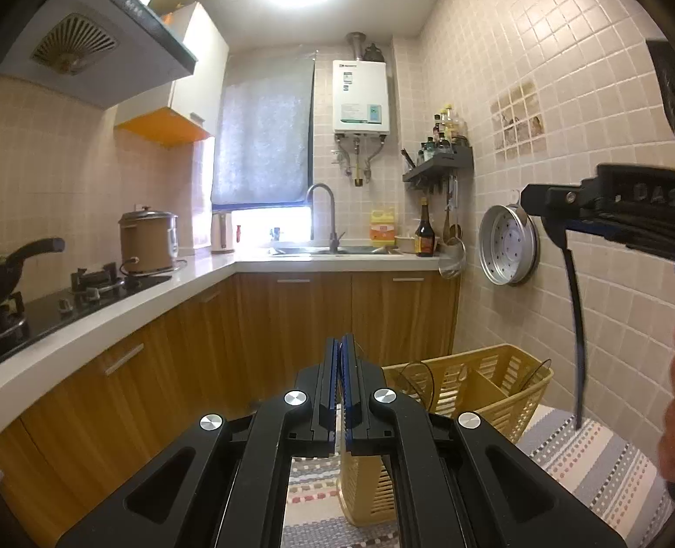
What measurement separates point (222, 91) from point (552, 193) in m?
2.06

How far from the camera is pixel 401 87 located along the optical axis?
1.37m

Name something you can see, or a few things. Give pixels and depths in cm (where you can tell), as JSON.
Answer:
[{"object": "striped cloth", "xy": [603, 460]}, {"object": "ladle handle", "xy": [579, 329]}, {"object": "basket", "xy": [486, 391], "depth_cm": 20.6}]

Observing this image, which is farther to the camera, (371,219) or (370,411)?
(371,219)

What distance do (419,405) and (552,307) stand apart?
0.76m

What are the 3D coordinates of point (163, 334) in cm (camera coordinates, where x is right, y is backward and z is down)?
(-45.7, -58.9, 15.7)

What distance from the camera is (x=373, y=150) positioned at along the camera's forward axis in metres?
1.56

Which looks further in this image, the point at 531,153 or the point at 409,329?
the point at 409,329

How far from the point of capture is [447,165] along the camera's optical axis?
986 millimetres

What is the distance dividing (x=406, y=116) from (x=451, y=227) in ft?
2.73

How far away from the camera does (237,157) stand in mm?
1565

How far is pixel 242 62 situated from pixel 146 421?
2.13 metres

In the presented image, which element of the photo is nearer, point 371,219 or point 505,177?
point 505,177

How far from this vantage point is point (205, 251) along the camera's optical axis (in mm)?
1481

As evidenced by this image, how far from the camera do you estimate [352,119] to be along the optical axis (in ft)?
4.69

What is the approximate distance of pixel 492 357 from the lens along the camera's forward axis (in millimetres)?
232

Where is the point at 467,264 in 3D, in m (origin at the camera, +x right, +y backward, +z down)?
(0.577, -1.105, -0.043)

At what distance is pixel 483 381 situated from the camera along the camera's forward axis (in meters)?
0.21
